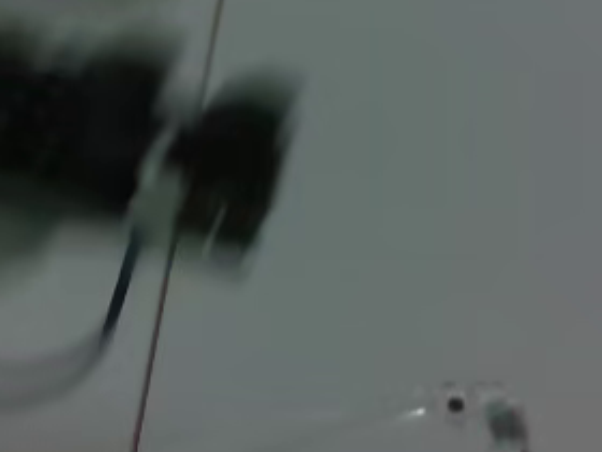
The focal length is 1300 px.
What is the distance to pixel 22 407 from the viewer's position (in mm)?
652

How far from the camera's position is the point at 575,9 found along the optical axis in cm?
61.9

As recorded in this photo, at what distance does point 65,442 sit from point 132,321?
0.076 meters

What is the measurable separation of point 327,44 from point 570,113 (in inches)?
4.87

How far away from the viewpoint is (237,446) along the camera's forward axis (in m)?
0.671

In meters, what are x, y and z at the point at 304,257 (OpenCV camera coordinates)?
(0.002, 0.015, 0.640)

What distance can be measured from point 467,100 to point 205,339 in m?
0.175

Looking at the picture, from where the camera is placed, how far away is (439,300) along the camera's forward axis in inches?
26.04

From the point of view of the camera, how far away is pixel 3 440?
65.8 centimetres

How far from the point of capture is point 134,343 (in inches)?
25.34

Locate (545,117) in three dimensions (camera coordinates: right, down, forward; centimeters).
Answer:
(11.7, -5.2, 63.4)

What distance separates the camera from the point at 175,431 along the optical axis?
2.177 ft

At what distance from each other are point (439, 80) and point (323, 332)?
14.0 centimetres

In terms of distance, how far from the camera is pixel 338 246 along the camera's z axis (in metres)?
0.641

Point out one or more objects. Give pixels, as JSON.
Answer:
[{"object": "glasses", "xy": [493, 444]}]
